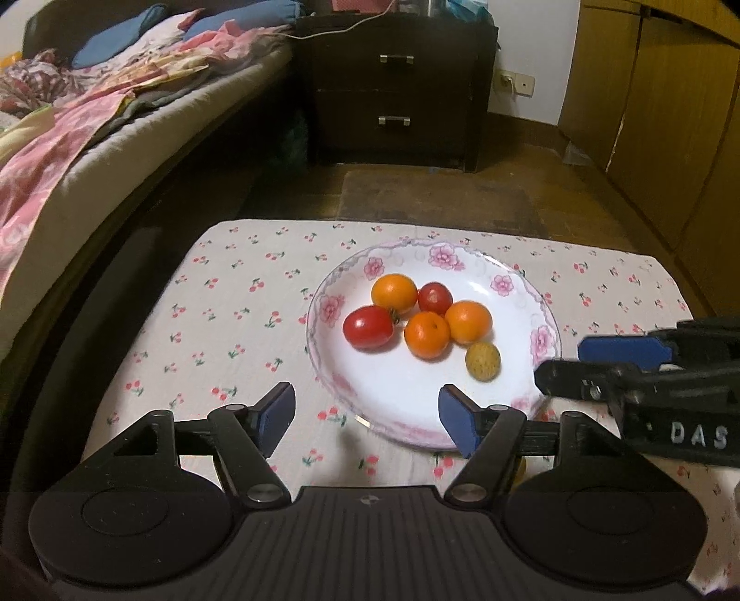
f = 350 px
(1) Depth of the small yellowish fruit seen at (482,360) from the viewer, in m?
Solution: 0.227 metres
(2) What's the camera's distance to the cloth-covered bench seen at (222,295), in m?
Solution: 0.297 metres
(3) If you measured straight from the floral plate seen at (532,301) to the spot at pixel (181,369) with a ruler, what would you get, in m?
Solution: 0.287 metres
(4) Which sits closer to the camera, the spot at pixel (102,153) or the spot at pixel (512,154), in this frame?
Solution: the spot at pixel (102,153)
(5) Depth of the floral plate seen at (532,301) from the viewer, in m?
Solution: 0.258 metres
